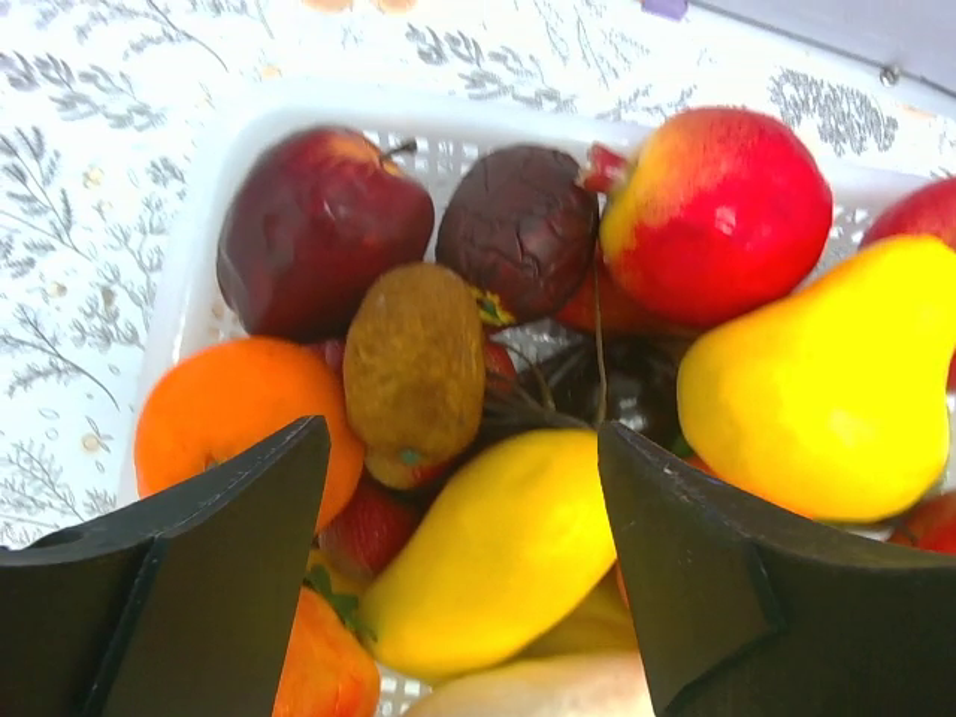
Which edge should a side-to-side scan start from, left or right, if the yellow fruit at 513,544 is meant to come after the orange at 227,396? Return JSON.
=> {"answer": "left"}
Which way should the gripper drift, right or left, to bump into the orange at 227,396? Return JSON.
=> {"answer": "left"}
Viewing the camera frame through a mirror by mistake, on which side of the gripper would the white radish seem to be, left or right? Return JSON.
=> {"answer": "left"}
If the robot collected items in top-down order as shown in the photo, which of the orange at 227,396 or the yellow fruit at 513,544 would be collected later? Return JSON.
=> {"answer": "the yellow fruit"}
